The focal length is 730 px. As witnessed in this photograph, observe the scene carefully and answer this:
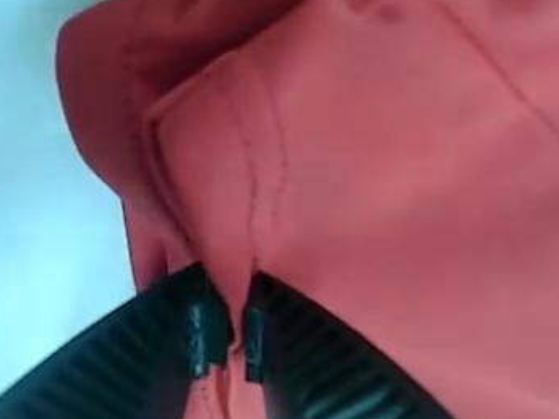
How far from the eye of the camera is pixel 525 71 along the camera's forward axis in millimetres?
137

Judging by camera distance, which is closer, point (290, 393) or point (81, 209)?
point (290, 393)

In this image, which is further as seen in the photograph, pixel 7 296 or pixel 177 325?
pixel 7 296

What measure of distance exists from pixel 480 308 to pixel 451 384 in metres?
0.02

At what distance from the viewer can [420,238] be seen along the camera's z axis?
145mm

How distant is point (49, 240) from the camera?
0.15 m

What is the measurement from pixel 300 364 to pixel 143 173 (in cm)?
4.8

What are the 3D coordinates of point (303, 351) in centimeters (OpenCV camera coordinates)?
(0.4, 2.1, 10.8)

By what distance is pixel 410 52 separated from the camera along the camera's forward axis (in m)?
0.13

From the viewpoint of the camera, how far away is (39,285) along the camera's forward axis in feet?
0.51

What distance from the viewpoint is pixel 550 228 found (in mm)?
148

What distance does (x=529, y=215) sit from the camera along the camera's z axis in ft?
0.48

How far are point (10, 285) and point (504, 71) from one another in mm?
108

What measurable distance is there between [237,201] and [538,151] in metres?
0.06

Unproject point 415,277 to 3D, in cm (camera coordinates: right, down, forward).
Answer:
(2.7, 1.4, 14.7)

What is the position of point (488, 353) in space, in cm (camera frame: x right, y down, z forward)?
(4.3, 3.0, 15.3)

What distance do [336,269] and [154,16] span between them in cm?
5.9

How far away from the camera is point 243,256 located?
134 millimetres

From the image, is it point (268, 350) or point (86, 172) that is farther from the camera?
point (86, 172)

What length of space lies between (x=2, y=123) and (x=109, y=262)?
0.116 feet

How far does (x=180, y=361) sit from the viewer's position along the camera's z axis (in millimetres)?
114
